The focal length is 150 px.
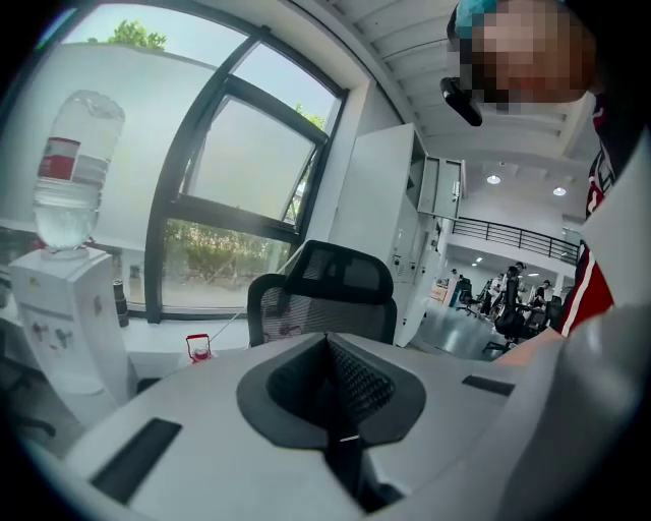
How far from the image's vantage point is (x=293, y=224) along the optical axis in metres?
1.222

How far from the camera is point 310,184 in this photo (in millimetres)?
1171

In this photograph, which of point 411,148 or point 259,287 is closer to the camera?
point 259,287

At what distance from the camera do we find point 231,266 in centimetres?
102.4

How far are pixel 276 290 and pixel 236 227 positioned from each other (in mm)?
747

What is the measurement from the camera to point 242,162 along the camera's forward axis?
3.056 ft

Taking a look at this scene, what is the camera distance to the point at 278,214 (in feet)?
4.140

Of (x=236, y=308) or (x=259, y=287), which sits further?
(x=236, y=308)

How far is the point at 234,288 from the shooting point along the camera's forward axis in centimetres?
107.5

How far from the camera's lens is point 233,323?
97.0 centimetres

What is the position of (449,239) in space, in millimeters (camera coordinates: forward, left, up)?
(5857, -5527, 794)

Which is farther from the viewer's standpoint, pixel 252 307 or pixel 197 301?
pixel 197 301

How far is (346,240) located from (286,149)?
36.29 inches

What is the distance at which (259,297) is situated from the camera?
401 millimetres

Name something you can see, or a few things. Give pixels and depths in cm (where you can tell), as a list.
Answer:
- chair [319, 300]: 45.7 cm
- water dispenser [66, 304]

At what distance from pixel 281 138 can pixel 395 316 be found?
1430 millimetres

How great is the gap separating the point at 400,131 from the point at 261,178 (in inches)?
39.99

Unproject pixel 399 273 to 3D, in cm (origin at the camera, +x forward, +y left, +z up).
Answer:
(87.1, -43.6, -9.6)
